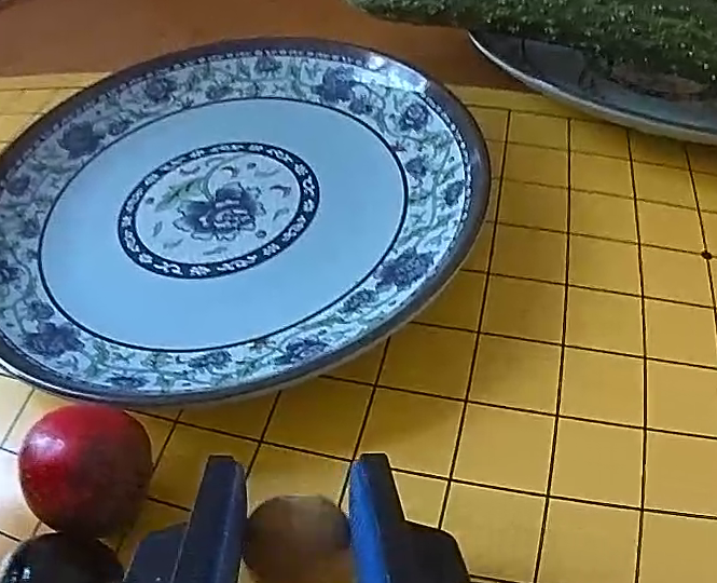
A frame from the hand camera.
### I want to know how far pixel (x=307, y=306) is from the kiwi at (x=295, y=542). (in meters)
0.075

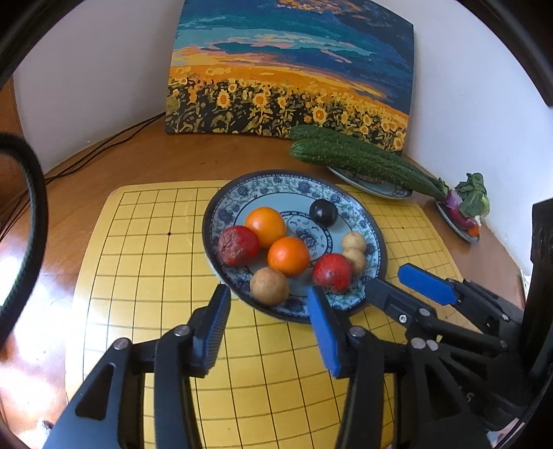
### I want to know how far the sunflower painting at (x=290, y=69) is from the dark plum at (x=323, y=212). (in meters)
0.280

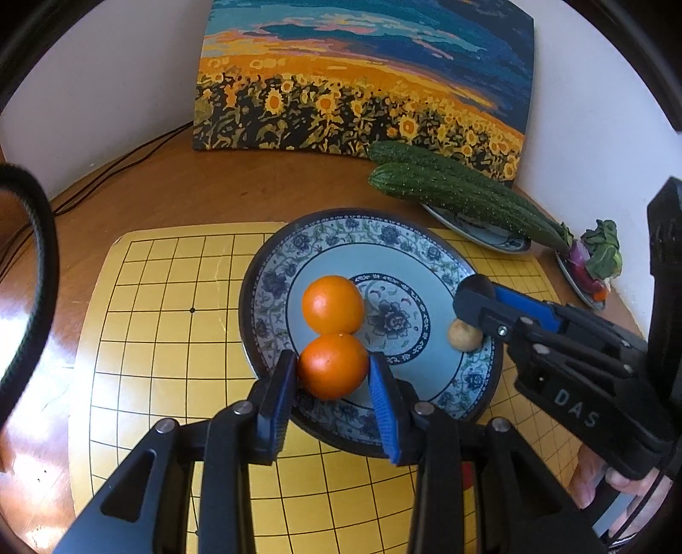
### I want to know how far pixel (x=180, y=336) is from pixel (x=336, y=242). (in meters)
0.127

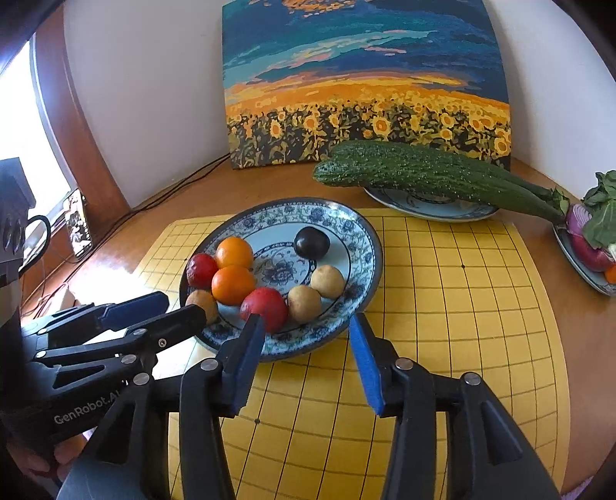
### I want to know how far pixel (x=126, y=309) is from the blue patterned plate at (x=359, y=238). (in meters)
0.193

